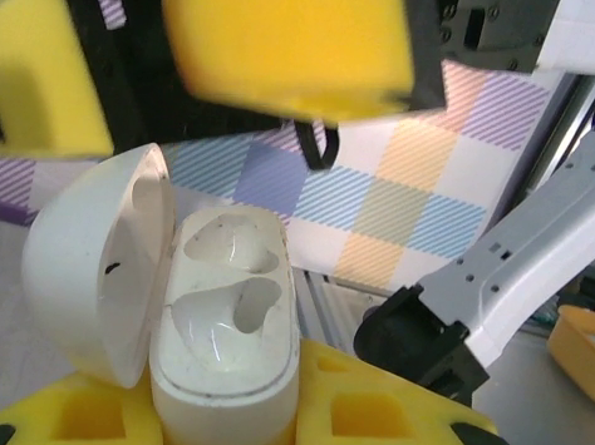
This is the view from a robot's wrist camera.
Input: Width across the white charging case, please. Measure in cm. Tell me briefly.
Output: Best guess: 4.3 cm.
